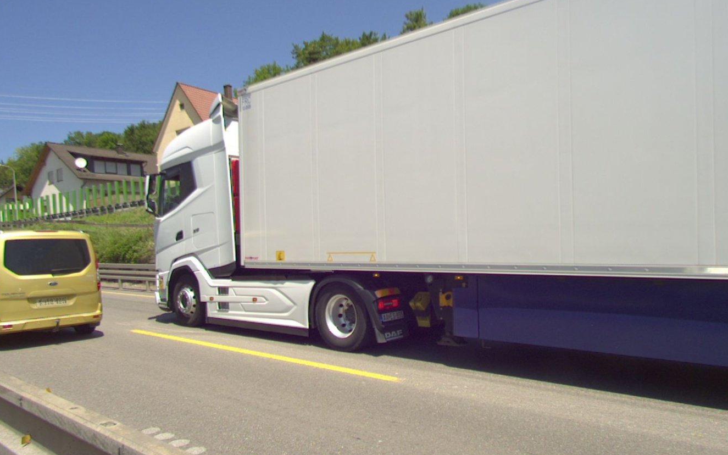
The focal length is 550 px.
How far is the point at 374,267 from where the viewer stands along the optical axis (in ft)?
23.4

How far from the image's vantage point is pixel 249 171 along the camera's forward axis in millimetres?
8856

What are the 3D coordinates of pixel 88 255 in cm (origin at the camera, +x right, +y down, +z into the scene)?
(-399, 39, 793)

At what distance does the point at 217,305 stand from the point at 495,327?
5048 mm

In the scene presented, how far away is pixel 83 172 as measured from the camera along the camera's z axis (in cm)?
5576

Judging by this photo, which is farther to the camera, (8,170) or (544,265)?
(8,170)

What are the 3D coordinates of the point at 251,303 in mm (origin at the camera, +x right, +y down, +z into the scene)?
(-1765, 1164, 8567)

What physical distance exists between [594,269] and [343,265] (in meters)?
3.29

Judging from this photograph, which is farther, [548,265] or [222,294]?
[222,294]

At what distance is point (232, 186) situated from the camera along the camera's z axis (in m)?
9.05

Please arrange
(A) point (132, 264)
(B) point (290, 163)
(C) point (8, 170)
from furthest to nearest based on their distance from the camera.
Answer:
1. (C) point (8, 170)
2. (B) point (290, 163)
3. (A) point (132, 264)

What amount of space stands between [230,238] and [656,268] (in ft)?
21.1

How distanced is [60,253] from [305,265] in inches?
133

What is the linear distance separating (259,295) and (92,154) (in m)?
60.2

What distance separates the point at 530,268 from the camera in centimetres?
568

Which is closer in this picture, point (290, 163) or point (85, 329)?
point (85, 329)

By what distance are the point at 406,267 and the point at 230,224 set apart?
12.3ft

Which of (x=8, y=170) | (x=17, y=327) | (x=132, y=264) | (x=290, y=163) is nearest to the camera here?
(x=17, y=327)

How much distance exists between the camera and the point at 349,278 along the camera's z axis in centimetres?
938

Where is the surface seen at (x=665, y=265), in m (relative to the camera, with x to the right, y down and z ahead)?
(2.68, 0.32, 4.87)

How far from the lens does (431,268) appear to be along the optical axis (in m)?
6.51

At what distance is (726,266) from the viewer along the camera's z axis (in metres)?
4.55

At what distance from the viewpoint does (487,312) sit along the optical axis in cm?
650
